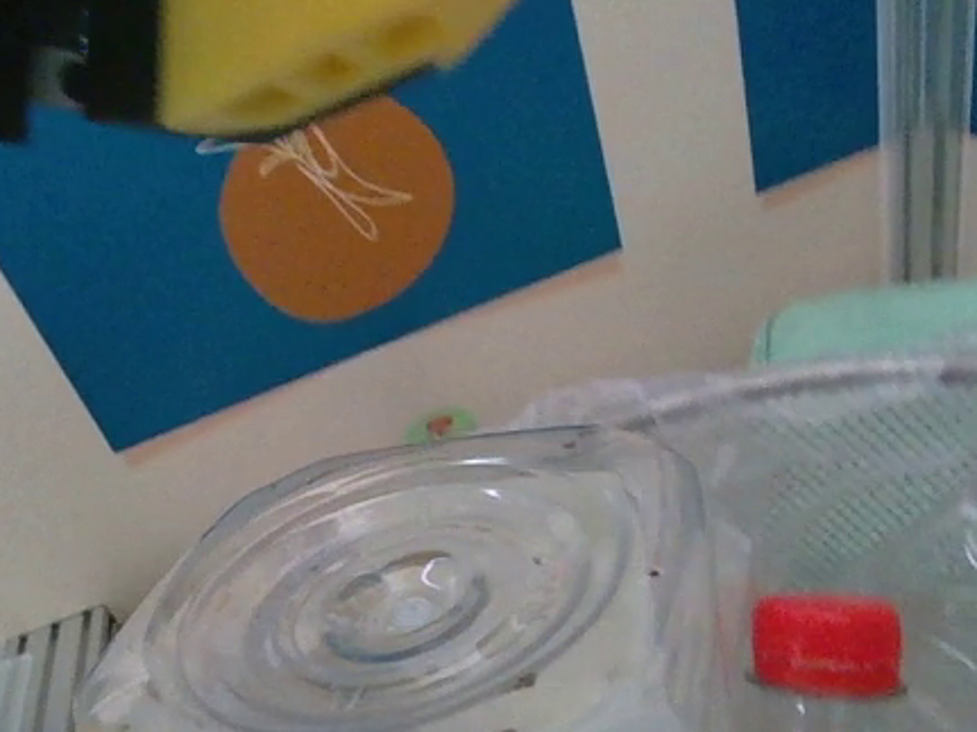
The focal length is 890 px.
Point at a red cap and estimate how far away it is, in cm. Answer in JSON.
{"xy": [821, 644], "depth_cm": 18.7}
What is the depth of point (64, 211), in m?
0.57
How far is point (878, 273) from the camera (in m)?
0.72
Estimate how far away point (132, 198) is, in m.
0.57
